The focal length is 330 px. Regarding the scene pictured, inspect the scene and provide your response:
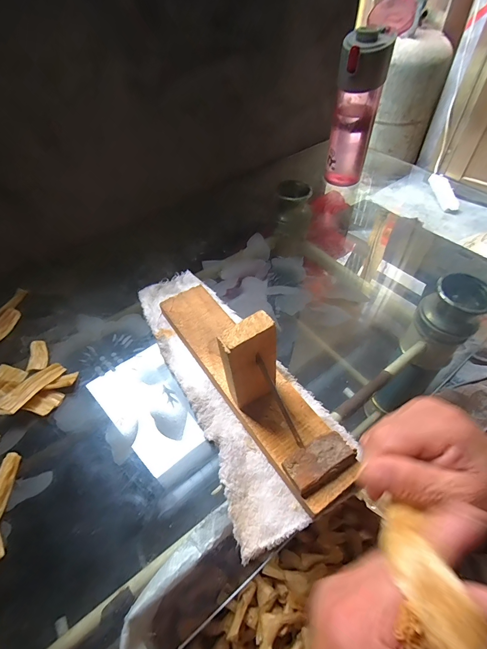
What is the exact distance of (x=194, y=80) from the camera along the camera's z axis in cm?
48.0

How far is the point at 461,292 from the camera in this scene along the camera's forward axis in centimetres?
46.2

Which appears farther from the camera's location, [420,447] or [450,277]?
[450,277]

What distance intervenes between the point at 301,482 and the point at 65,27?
0.535 m

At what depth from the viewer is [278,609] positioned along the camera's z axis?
38.4 centimetres

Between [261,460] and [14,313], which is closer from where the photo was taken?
[261,460]

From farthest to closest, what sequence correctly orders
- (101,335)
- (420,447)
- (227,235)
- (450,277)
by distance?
1. (227,235)
2. (450,277)
3. (101,335)
4. (420,447)

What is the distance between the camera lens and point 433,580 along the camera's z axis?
144 mm

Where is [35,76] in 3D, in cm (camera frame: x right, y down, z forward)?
(-24.2, -28.8, 38.6)

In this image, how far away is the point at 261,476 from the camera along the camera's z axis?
0.293 m

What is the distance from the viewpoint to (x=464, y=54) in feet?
3.816

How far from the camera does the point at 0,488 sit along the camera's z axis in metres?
0.292

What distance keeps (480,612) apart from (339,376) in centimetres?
69.6

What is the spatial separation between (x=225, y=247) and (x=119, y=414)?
28.6 cm

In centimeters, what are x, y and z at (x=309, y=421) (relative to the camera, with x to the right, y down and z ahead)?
(6.0, 8.9, 30.6)

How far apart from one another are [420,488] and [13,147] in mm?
539

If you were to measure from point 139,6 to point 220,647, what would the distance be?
757 mm

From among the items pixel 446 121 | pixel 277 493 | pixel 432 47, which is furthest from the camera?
pixel 446 121

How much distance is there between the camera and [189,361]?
0.371 m

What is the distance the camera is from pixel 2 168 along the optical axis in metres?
0.411

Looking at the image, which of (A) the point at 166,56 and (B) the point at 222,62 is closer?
(A) the point at 166,56

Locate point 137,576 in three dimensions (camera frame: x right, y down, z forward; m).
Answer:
(-0.104, 0.248, 0.327)

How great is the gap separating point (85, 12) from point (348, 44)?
1.112 feet
